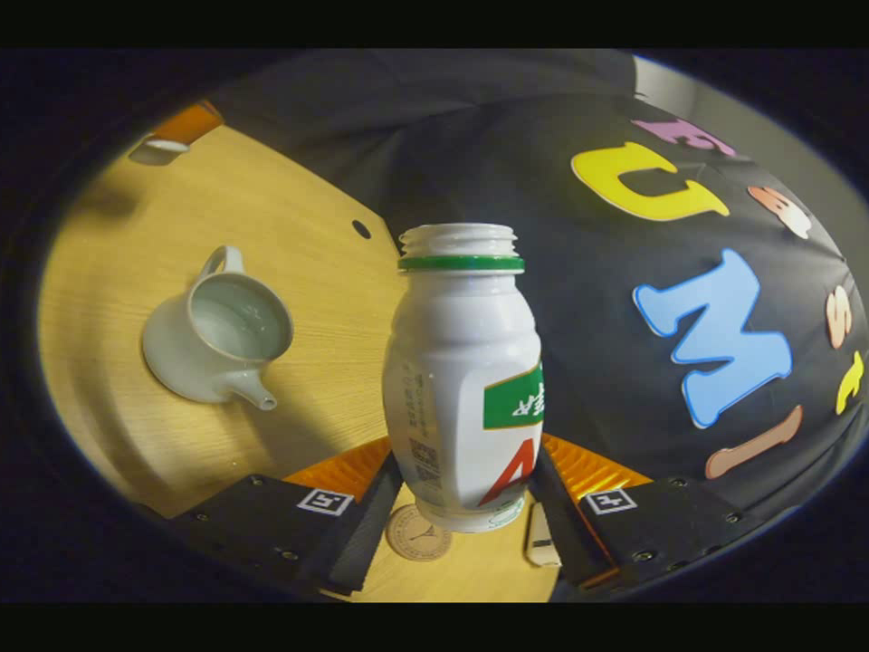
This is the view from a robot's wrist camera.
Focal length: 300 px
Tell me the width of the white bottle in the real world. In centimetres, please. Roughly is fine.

About 5 cm.

